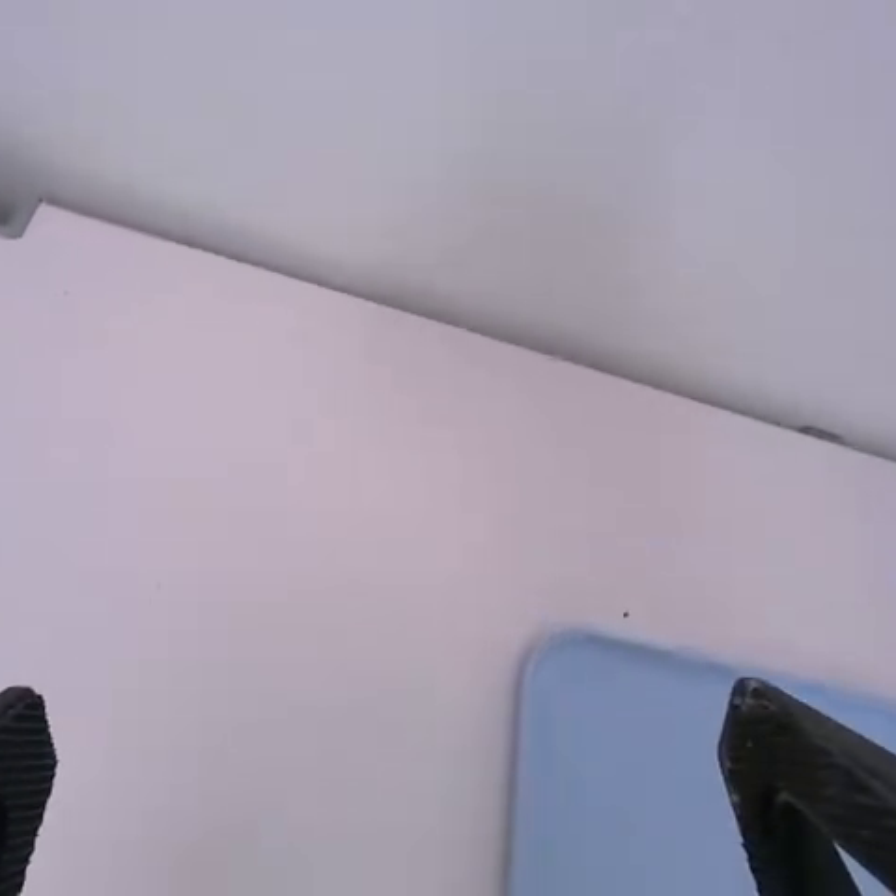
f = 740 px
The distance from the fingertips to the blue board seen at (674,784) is 33.5 centimeters.
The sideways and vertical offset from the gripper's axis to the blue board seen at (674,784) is 14.7 centimeters right and 23.6 centimeters down.
